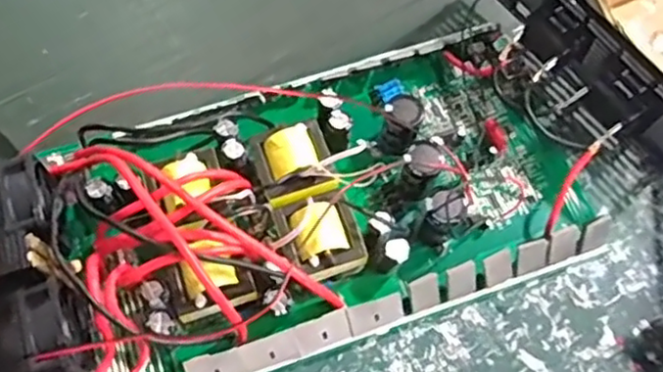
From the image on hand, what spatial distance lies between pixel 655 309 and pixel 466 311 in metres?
0.116

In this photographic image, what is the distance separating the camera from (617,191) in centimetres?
43.0

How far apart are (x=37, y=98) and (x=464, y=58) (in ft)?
0.994

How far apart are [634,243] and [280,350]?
233 millimetres

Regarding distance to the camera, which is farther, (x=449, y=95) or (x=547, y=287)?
(x=449, y=95)

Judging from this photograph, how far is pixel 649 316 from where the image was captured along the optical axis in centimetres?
39.9

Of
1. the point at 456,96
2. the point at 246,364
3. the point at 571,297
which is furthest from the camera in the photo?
the point at 456,96

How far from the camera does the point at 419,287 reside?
37.6 centimetres

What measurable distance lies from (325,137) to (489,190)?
0.111m

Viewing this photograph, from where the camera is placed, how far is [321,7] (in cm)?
53.4

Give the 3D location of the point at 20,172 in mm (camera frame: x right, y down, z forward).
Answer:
(-176, -8, 367)

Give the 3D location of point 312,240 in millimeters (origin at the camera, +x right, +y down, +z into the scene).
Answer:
(-10, 31, 369)

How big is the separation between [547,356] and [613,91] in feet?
0.600

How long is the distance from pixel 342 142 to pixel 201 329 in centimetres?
14.4

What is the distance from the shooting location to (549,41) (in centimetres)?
41.0

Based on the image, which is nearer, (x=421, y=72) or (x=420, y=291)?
(x=420, y=291)

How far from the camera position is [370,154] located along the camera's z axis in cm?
43.3

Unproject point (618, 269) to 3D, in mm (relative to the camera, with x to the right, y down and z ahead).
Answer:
(180, 52, 409)

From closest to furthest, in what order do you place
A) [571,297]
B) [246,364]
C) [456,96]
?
[246,364], [571,297], [456,96]

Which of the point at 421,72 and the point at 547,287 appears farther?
the point at 421,72

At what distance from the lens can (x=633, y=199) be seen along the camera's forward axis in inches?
16.87

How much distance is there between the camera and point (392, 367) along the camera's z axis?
38.5cm

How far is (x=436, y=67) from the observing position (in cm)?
45.5
